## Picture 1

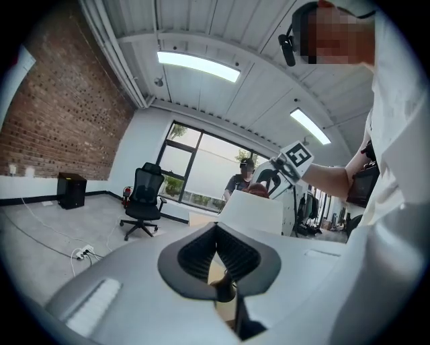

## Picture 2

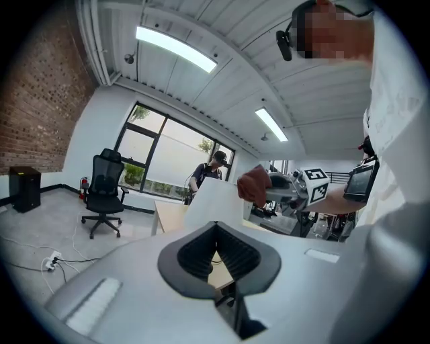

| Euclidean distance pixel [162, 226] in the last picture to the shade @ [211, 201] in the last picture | 0.5 m. |
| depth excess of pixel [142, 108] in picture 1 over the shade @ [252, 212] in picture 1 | 2.1 m. |
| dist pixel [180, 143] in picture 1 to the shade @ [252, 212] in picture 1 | 2.9 m. |
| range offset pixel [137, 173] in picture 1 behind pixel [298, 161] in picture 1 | 1.3 m. |
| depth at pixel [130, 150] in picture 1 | 2.2 m. |
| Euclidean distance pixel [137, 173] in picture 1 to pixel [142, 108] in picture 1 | 2.1 m. |
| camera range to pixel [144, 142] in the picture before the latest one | 2.3 m. |
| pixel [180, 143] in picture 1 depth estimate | 2.7 m. |
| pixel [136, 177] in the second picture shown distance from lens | 2.2 m. |
